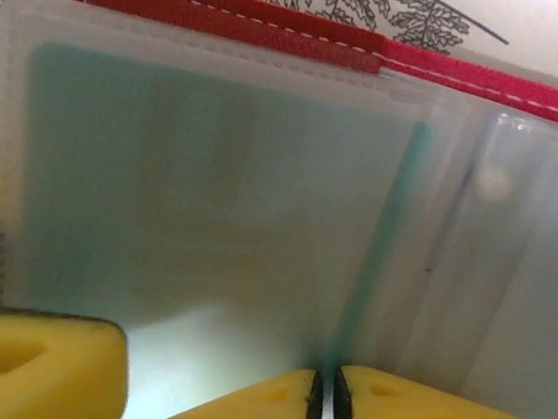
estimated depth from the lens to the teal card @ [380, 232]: 7.7 cm.
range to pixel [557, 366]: 7.0 cm.
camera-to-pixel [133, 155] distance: 6.8 cm.
